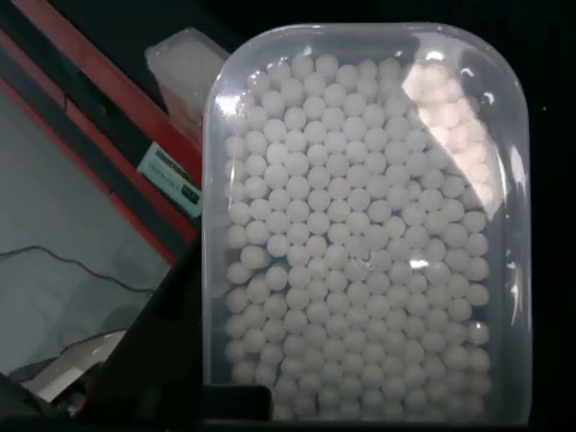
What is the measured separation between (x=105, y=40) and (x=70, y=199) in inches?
44.26

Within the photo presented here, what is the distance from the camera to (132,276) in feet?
4.43

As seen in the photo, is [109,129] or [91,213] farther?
[91,213]

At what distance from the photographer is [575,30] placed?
33.5 cm

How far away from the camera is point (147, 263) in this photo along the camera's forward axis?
1370mm

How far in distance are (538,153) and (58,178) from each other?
1553 millimetres

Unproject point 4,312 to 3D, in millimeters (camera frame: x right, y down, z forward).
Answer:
(-916, 314, 1324)

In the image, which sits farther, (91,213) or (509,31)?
(91,213)

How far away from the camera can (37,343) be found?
1.28 metres

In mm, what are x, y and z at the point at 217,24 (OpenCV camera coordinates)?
(-90, -247, 509)

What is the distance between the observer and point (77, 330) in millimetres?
1290

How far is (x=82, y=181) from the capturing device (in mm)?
1487

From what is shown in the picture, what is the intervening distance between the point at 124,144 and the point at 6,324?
0.84 m

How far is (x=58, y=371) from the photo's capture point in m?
1.01

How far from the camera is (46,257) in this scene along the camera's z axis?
1383mm

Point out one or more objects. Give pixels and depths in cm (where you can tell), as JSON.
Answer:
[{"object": "grey floor", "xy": [41, 179], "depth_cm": 148.6}, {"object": "black cable", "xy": [27, 249]}]

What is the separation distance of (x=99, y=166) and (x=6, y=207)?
365mm

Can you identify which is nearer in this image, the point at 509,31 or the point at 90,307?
the point at 509,31
